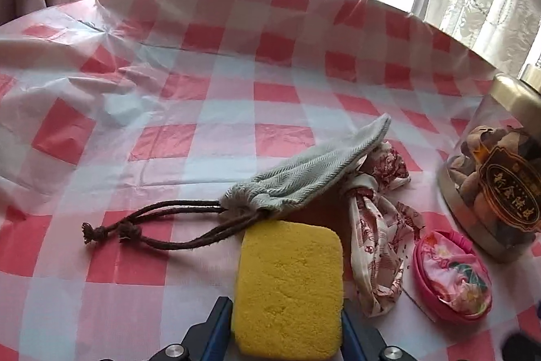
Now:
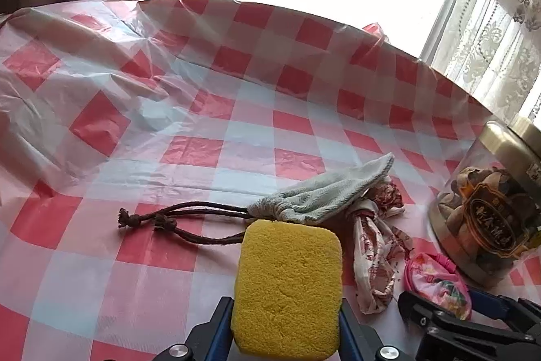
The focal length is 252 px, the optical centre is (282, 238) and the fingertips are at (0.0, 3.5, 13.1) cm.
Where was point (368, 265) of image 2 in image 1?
[368, 260]
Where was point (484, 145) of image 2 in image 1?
[496, 101]
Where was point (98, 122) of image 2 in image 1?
[61, 131]
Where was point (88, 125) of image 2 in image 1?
[50, 137]
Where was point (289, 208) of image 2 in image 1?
[262, 193]
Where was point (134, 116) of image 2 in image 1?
[99, 116]
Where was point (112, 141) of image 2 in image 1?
[79, 147]
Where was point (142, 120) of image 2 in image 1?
[108, 118]
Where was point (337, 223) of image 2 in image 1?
[327, 206]
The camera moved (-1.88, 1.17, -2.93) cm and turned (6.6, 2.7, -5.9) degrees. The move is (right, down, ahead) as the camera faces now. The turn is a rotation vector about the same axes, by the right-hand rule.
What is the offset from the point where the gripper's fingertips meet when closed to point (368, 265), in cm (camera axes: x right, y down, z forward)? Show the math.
Same point in image 1: (368, 260)
Lens distortion: small
Corrected for the turn = (368, 260) rotated by (-6.6, -2.7, 5.9) degrees = (352, 297)
Disparity in y = 297 − 265 = 32 px
Pixels from centre = 297 − 238 = 59 px
Depth = (focal length × move down − pixels from centre × move ahead) ÷ disparity = (252 × 1.17 − 59 × (-2.93)) ÷ 32 = (294.84 − (-172.87)) ÷ 32 = 467.71 ÷ 32 = 14.6 cm
Right of the camera ≈ 5.2 cm
Down from the camera ≈ 1.7 cm
From the fingertips = (right, down, depth) − fingertips = (5.2, 1.7, 14.6) − (0.0, 3.5, 13.1) = (5.2, -1.8, 1.5) cm
Between the fingers? no
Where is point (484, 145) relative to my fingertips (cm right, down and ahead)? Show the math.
Same point in image 1: (496, 101)
Lens distortion: too large to triangulate
Depth by eye ≈ 17.3 cm
Right of the camera ≈ 19.5 cm
Down from the camera ≈ -8.9 cm
From the fingertips = (right, down, depth) − fingertips = (19.5, -8.9, 17.3) − (0.0, 3.5, 13.1) = (19.5, -12.4, 4.2) cm
Between the fingers? no
